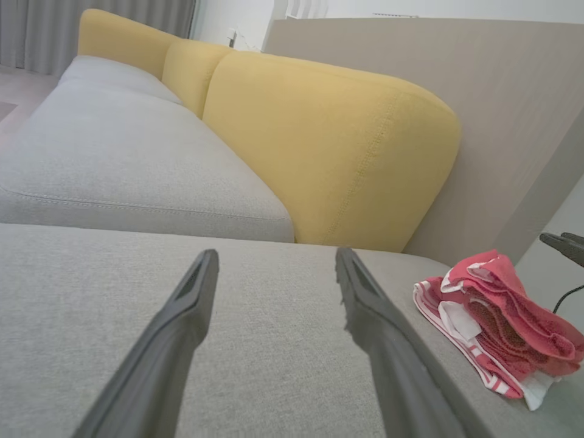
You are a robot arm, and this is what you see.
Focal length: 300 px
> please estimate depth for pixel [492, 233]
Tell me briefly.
The distance from the camera to pixel [492, 233] is 689 millimetres.
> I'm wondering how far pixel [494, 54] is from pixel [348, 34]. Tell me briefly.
A string stretched from pixel [348, 34] to pixel [494, 54] would measure 584 millimetres.
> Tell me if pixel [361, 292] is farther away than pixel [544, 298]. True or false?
false
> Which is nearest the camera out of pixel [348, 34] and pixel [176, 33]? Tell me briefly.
Of pixel [348, 34] and pixel [176, 33], the one in front from the camera's view is pixel [348, 34].
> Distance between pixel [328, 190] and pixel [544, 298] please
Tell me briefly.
Pixel [544, 298] lies at a distance from pixel [328, 190] of about 667 millimetres.
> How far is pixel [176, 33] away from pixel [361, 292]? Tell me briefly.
The 3D distance between pixel [176, 33] and pixel [361, 292] comes to 3782 millimetres.
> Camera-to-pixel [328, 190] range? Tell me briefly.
The distance between the lens and pixel [328, 190] is 665 millimetres.
